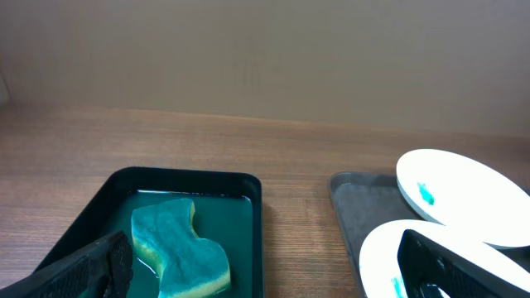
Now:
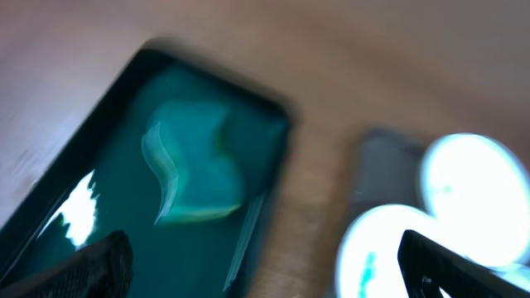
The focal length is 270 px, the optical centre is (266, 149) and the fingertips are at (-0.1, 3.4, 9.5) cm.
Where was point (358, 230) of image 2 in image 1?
[365, 251]
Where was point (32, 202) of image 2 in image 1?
out of view
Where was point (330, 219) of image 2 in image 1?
[335, 264]
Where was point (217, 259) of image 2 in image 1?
out of view
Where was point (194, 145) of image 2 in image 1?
[170, 232]
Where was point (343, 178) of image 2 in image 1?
[329, 226]
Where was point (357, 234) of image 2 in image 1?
[366, 255]
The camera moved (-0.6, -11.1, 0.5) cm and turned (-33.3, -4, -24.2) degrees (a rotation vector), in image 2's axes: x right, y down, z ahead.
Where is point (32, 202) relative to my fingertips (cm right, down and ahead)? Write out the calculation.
Same point in image 1: out of view, so can't triangulate
Estimated depth ~ 20.3 cm
Right of the camera ~ -17.8 cm
Down from the camera ~ 4.0 cm
Offset = (right, down, depth) - fingertips = (-17.8, 4.0, 20.3) - (-0.1, 3.4, 9.5) = (-17.7, 0.6, 10.8) cm
Is that point where the fingertips would close? no
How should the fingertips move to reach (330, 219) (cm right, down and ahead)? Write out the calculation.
Same point in image 1: (335, 264)
Lens distortion: small
Without the rotation = (335, 264) rotated by (33.3, 4, 24.2) degrees = (330, 126)
Parallax in y = 126 - 219 = -93 px
Pixels from centre = 126 - 149 = -23 px
Depth = (focal length * move down - pixels from centre * move ahead) / parallax = (270 * (-11.1) - (-23) * 0.5) / (-93) = (-2997 - (-11.5)) / (-93) = -2985.5 / (-93) = 32.1 cm
Right of the camera = (x - centre x) * depth / focal length = (330 - 266) * 32.1 / 270 = 7.6 cm
Down from the camera = (y - centre y) * depth / focal length = (219 - 149) * 32.1 / 270 = 8.3 cm
Offset = (right, down, depth) - fingertips = (7.6, 8.3, 32.1) - (-0.1, 3.4, 9.5) = (7.7, 4.9, 22.6) cm
Is that point where the fingertips would close? no
